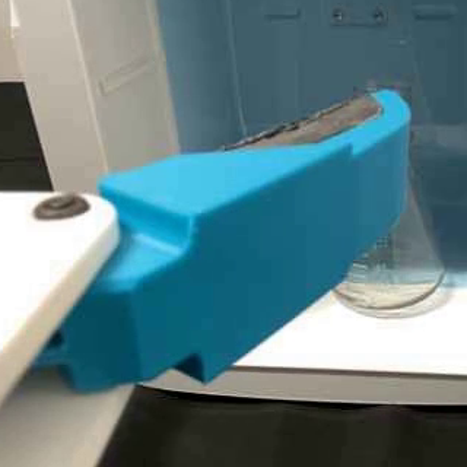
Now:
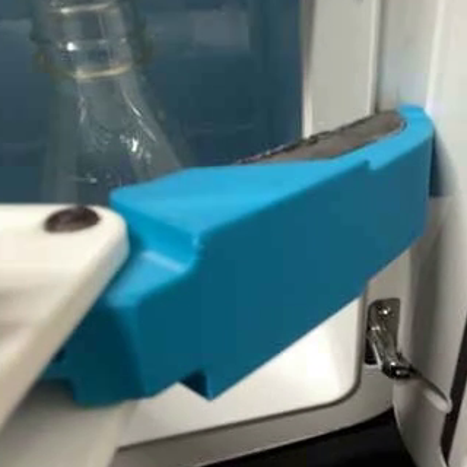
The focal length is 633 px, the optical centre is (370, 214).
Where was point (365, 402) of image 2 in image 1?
out of view
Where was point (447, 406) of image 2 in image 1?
out of view
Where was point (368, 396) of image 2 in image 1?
out of view
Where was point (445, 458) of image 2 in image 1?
out of view
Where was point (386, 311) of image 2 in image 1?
out of view
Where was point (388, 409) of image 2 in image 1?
out of view
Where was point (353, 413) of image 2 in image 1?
out of view
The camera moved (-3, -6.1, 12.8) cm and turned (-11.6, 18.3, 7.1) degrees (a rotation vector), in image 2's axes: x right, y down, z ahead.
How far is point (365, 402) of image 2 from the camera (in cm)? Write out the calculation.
Same point in image 1: out of view, so can't triangulate
Depth ≈ 26.7 cm
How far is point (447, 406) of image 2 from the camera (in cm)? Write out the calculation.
Same point in image 1: out of view, so can't triangulate
Depth ≈ 22.8 cm
